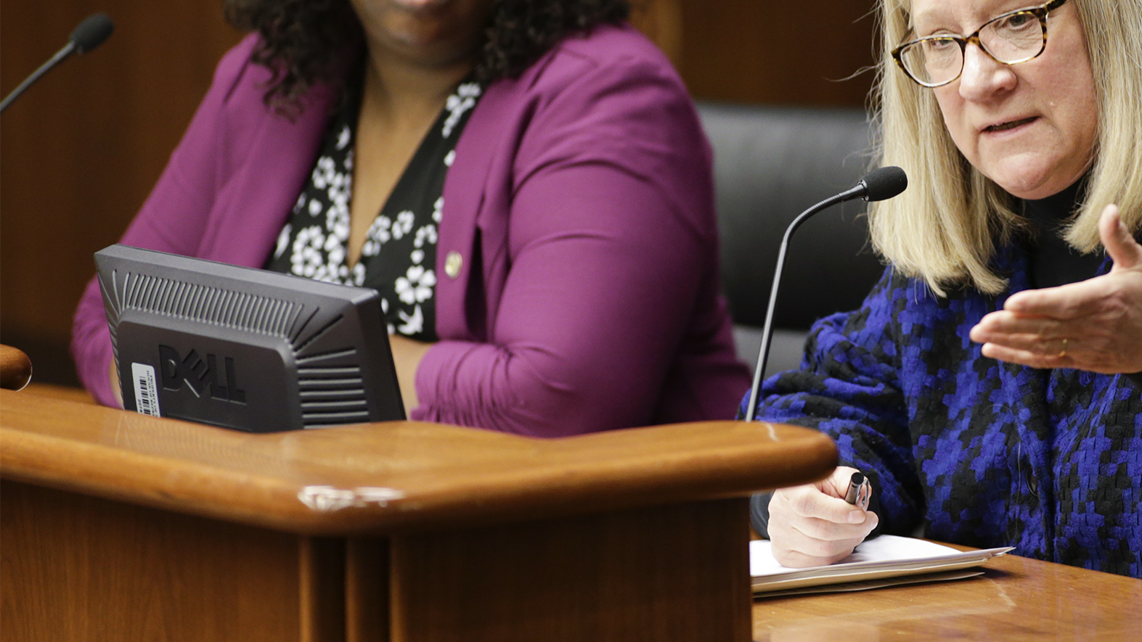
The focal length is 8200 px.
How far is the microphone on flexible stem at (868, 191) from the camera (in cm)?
530.1
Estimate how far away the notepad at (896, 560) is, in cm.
521.2
